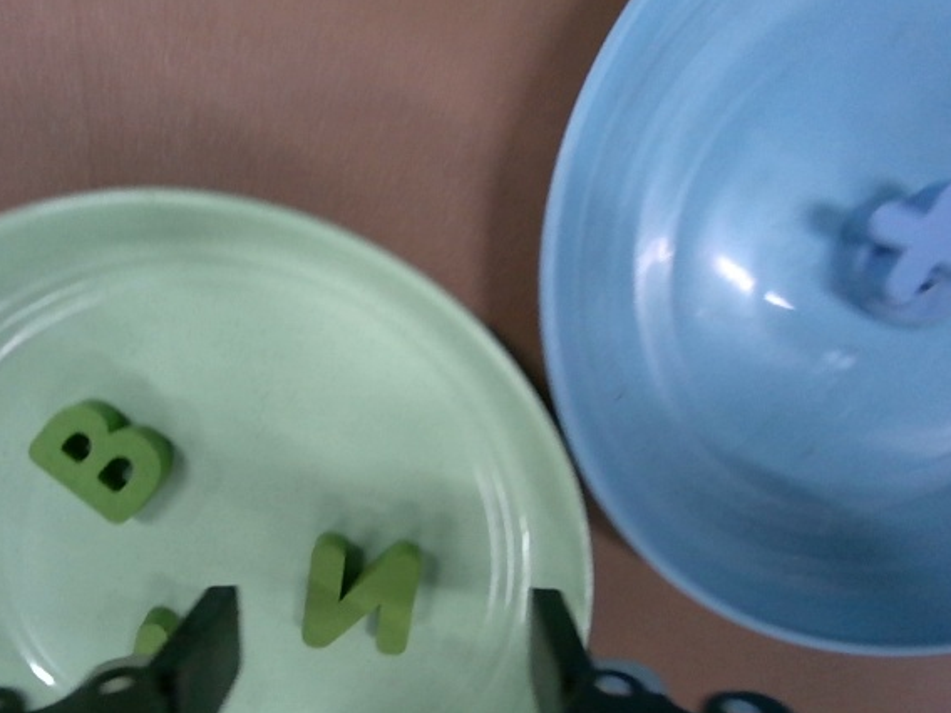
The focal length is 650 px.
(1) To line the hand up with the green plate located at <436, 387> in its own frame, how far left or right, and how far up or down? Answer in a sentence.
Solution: Move the gripper 0.5 inches right and 2.5 inches up.
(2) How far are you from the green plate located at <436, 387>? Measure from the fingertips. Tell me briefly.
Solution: My estimate: 2.6 inches.
